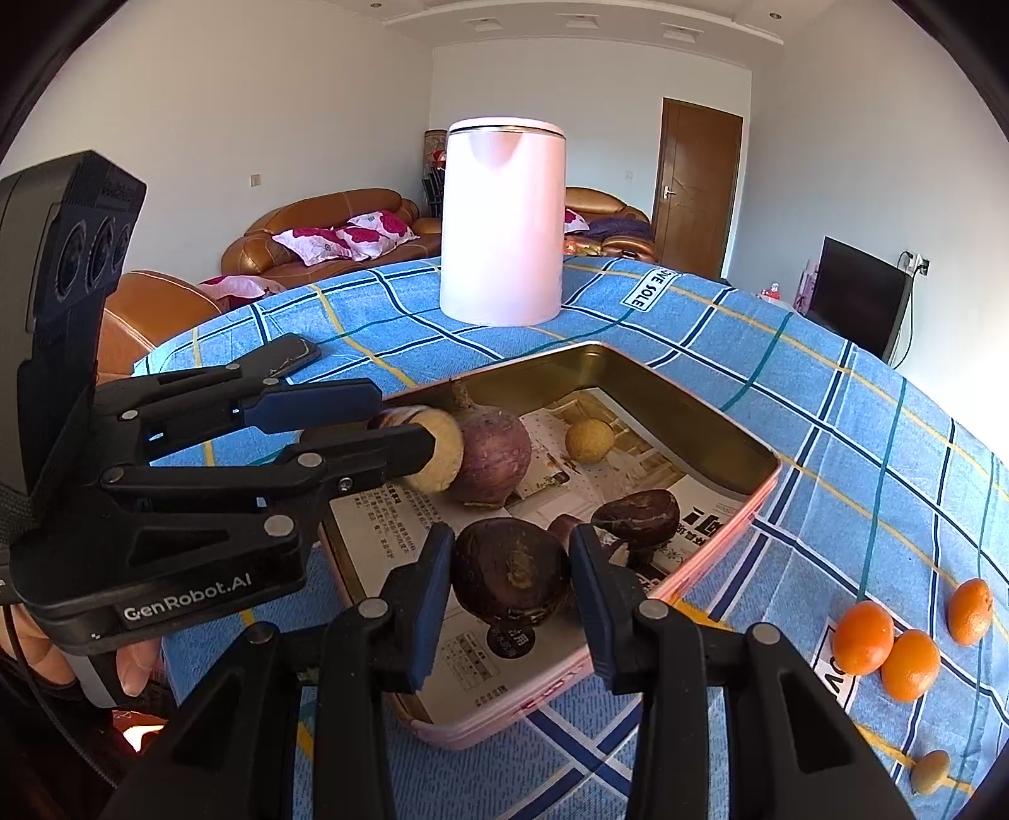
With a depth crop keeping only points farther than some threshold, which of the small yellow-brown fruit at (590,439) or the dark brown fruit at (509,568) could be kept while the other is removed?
the small yellow-brown fruit
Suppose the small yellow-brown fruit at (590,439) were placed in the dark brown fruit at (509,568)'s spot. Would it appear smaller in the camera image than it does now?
no
